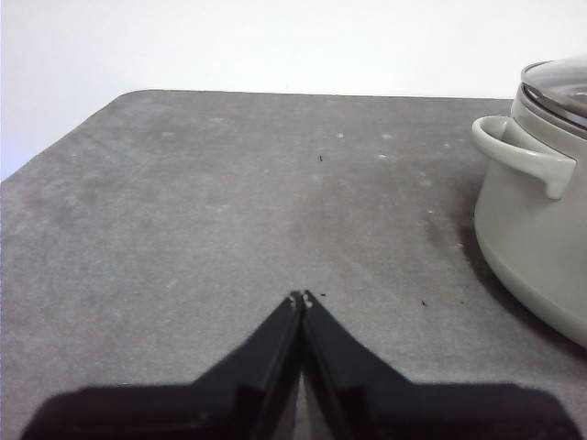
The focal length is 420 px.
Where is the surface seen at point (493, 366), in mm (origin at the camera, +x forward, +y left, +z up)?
(257, -119, -90)

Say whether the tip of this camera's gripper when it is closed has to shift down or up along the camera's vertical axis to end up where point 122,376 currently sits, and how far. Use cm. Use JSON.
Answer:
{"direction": "down", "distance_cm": 6.4}

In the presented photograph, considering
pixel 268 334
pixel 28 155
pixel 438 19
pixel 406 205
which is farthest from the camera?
pixel 28 155

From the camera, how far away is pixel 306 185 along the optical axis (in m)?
0.449

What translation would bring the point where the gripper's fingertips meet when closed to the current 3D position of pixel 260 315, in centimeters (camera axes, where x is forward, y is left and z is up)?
(15.5, 2.7, -3.9)

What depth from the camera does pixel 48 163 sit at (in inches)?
18.86

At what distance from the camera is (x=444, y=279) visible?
0.325m

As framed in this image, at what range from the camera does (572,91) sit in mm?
326

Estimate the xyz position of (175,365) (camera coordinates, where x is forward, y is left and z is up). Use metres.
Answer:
(0.252, 0.075, -0.087)

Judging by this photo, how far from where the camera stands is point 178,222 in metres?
0.383

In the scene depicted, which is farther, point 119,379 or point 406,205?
point 406,205

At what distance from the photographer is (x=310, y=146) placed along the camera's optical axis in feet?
1.769

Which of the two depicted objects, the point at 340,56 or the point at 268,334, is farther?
the point at 340,56

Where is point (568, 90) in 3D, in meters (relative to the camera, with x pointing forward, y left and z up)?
(0.324, -0.208, 0.101)

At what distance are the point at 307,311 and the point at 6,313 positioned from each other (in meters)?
0.266

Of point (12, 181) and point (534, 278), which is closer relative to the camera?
point (534, 278)

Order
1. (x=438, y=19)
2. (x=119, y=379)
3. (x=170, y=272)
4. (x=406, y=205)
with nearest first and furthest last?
(x=119, y=379)
(x=170, y=272)
(x=406, y=205)
(x=438, y=19)

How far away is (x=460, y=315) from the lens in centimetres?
29.2

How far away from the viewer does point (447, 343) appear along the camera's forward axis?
0.272 m

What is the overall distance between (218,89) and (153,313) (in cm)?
53.2

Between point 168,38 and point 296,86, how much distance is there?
0.223 metres

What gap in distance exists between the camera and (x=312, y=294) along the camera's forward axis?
0.307 metres

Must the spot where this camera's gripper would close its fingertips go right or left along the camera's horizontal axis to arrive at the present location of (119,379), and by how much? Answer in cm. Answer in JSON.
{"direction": "left", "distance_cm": 10.5}

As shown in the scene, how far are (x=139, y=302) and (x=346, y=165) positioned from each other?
28.8 cm

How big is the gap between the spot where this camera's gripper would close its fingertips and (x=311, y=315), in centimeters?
2.2

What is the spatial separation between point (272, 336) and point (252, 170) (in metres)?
0.393

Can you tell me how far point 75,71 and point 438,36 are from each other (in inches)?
23.97
